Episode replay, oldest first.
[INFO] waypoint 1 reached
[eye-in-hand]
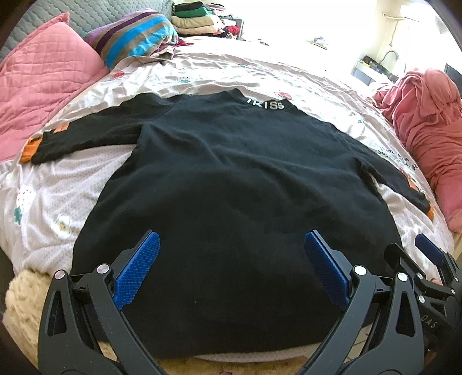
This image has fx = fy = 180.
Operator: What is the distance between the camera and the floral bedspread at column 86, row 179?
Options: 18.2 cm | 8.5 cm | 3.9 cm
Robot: 18.2 cm
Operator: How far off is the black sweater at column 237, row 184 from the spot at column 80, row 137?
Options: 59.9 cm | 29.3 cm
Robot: 29.3 cm
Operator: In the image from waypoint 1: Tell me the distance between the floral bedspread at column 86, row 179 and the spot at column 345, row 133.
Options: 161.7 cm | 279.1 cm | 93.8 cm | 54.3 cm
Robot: 54.3 cm
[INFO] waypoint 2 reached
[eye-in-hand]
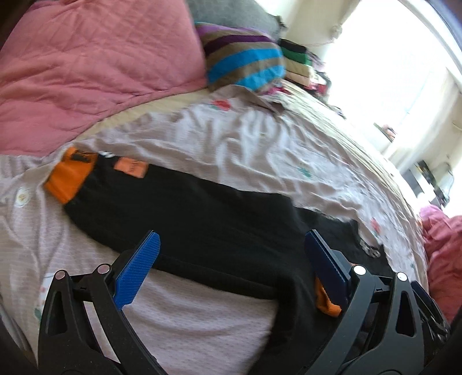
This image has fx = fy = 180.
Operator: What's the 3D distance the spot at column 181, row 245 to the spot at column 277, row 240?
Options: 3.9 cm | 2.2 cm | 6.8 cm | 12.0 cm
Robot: 12.0 cm
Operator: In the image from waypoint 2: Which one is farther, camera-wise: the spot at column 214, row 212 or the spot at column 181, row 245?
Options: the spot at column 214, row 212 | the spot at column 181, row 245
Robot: the spot at column 214, row 212
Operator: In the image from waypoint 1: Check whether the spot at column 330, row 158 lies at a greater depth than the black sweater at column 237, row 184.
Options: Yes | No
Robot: Yes
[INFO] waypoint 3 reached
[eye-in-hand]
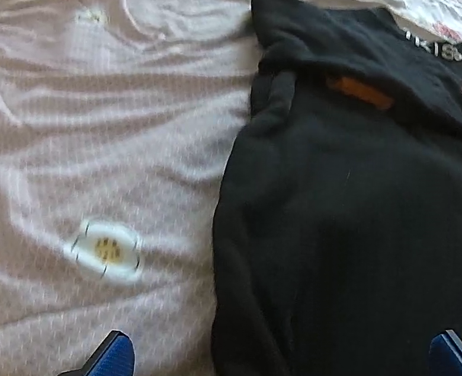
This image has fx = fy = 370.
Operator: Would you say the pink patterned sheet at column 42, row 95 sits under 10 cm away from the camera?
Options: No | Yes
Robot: No
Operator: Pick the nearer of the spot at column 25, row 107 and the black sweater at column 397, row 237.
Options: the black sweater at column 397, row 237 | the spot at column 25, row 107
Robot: the black sweater at column 397, row 237
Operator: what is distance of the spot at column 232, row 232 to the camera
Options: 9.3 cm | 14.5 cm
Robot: 14.5 cm
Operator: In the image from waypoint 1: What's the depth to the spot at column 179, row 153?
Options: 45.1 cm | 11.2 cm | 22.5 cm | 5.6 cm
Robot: 22.5 cm
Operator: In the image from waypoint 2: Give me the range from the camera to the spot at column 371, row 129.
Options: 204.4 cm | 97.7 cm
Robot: 204.4 cm
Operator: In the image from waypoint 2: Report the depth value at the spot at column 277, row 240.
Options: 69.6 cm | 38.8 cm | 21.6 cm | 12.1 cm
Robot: 21.6 cm
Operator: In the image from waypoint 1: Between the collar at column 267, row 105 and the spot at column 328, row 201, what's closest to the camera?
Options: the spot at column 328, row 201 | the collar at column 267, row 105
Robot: the spot at column 328, row 201
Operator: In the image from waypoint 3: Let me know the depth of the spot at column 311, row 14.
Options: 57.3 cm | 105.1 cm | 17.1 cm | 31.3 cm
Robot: 31.3 cm
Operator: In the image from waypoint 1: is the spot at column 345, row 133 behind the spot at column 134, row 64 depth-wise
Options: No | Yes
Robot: No
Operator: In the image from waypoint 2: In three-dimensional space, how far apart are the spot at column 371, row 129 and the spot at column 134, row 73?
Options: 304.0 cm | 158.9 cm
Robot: 304.0 cm
